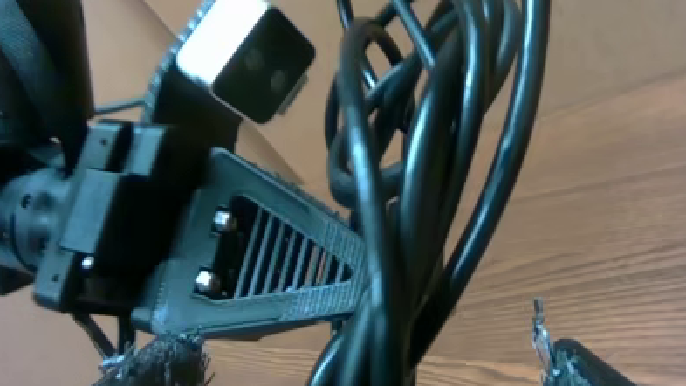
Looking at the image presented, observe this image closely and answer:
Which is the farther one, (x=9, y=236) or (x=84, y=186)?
(x=9, y=236)

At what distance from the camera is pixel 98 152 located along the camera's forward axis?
191 mm

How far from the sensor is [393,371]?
0.321 feet

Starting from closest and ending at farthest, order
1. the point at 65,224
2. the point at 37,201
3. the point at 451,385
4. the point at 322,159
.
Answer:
the point at 65,224 → the point at 37,201 → the point at 451,385 → the point at 322,159

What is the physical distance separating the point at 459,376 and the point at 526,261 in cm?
13.1

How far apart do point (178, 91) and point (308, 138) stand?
84.6 centimetres

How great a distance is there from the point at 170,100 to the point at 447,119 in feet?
0.476

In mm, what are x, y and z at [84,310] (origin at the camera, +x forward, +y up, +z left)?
(190, -38, 83)

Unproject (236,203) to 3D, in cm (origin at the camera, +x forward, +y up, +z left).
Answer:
(20.0, -0.3, 3.6)

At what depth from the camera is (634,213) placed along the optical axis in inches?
19.82

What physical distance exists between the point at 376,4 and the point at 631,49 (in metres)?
0.328

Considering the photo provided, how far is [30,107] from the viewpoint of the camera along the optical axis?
0.234 metres

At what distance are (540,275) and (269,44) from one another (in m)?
0.403

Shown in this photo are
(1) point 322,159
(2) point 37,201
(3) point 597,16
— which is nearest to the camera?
(2) point 37,201

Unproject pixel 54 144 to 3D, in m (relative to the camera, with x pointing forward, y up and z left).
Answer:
(0.246, 0.021, 0.122)

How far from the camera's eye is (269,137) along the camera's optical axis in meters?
1.139

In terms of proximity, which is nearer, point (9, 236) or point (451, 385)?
point (9, 236)

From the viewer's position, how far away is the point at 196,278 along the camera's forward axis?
0.194 meters

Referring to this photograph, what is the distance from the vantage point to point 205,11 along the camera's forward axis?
0.728ft

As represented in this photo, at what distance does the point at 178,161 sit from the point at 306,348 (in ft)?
1.845

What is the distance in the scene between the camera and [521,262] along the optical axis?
56.3cm

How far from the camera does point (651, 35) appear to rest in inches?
23.35

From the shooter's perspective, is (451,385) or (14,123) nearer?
(14,123)
